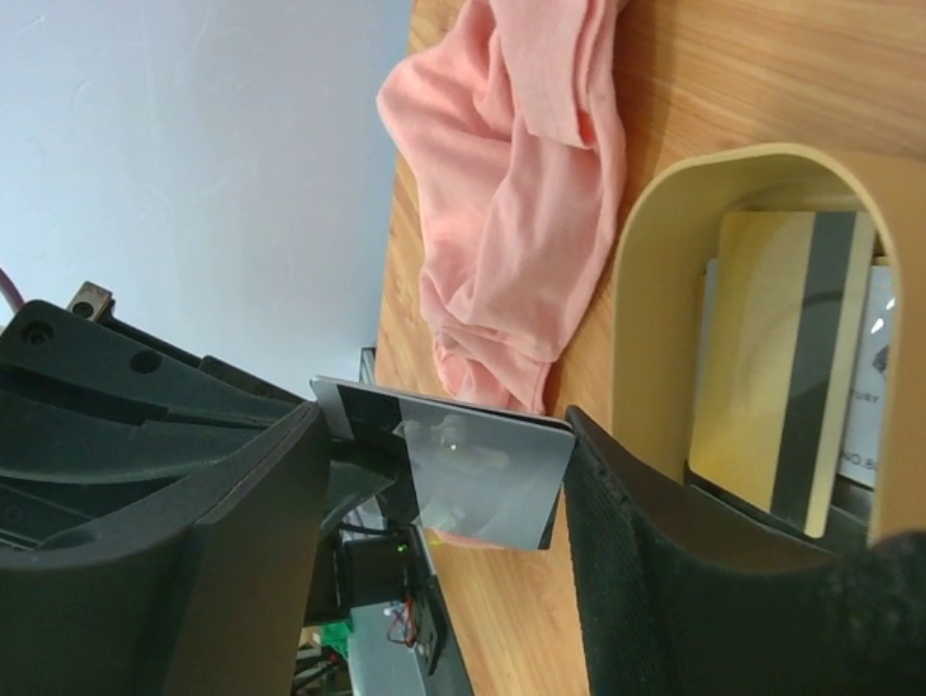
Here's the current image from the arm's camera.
> quick check: the grey credit card at (490, 455) left or right of the tool tip
Tell me briefly.
Horizontally, the grey credit card at (490, 455) is offset from the gripper to the right.
